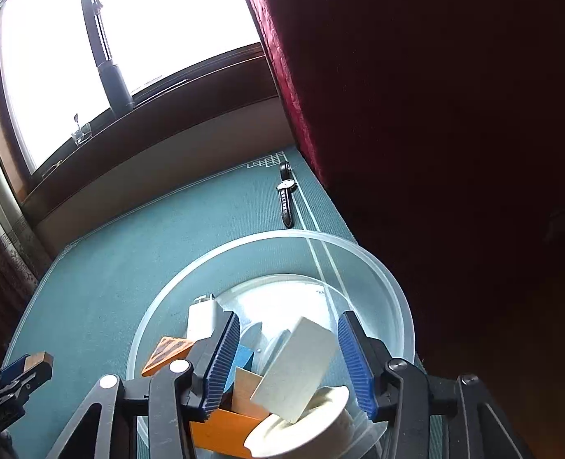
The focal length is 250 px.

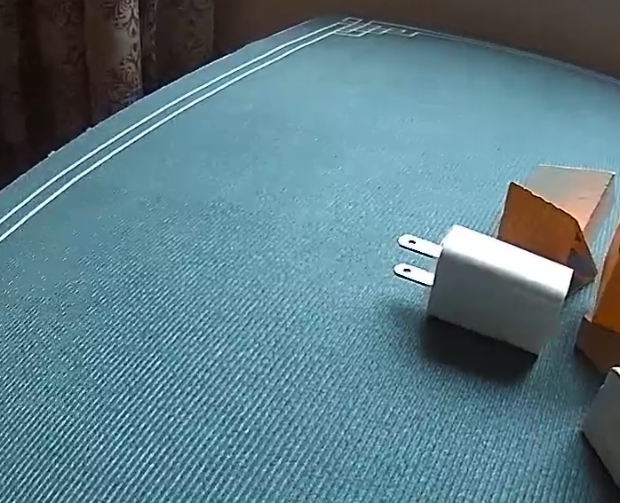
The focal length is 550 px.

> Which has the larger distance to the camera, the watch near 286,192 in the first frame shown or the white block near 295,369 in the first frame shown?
Looks like the watch.
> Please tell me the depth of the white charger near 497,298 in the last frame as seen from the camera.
Looks like 166mm.
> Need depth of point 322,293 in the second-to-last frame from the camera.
Around 217mm.
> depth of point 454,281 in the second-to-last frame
I'd estimate 523mm.
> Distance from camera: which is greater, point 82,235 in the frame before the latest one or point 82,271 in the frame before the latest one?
Looks like point 82,235 in the frame before the latest one.
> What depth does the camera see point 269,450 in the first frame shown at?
82mm.
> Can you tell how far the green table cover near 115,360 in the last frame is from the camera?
174mm or so.
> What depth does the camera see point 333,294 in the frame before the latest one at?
About 211mm.
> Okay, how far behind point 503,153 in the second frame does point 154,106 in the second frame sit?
Close to 61mm.
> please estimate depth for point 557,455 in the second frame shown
Maybe 139mm.
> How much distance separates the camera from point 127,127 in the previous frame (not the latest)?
It's about 533mm away.
